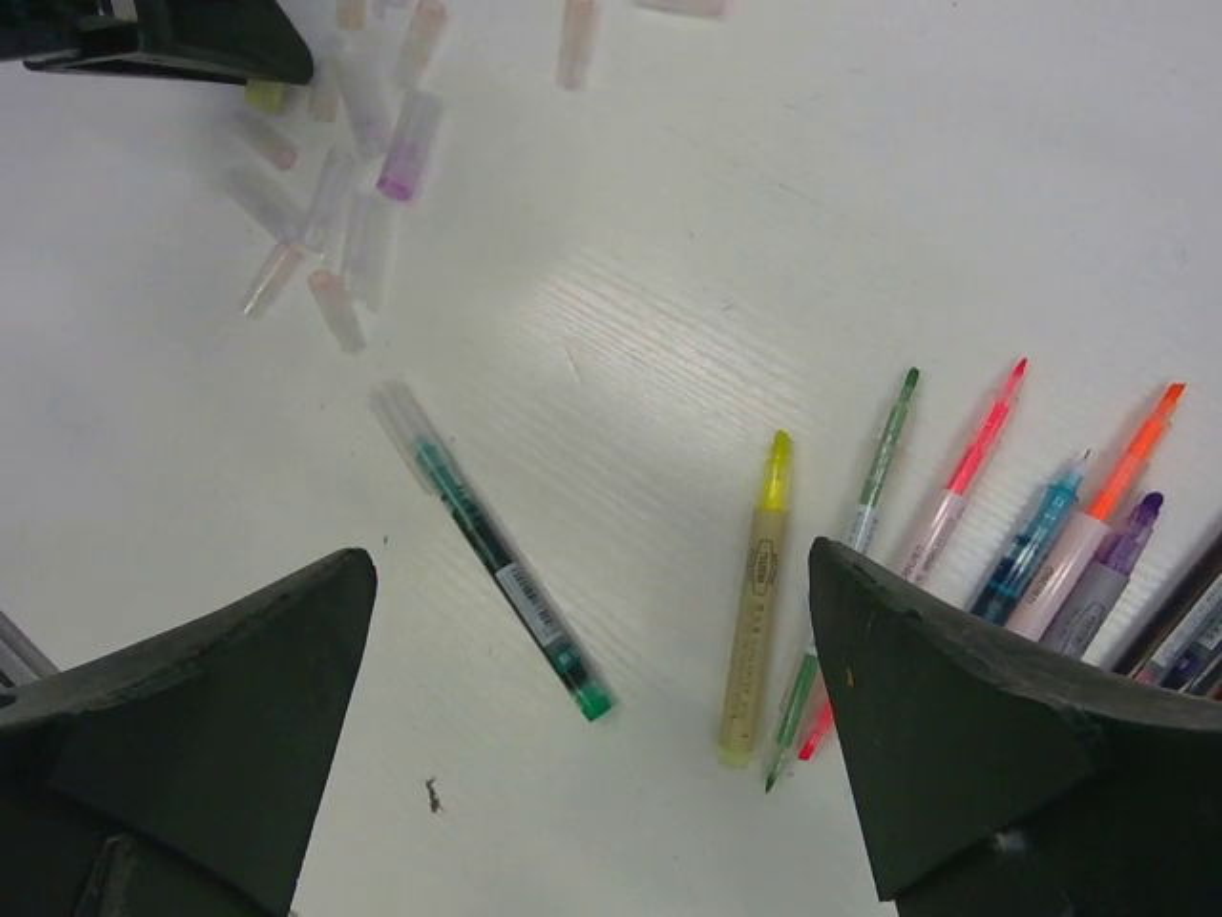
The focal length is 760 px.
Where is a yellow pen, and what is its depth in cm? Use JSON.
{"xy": [753, 631], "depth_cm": 23.6}
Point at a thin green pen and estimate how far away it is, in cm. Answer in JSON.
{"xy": [808, 692], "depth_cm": 23.2}
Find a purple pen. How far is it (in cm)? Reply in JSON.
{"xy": [1093, 600], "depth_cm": 20.8}
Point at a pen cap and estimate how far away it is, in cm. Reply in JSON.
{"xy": [396, 409], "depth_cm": 28.0}
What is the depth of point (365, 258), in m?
0.289
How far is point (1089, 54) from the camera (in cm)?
22.7
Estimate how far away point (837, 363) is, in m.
0.239
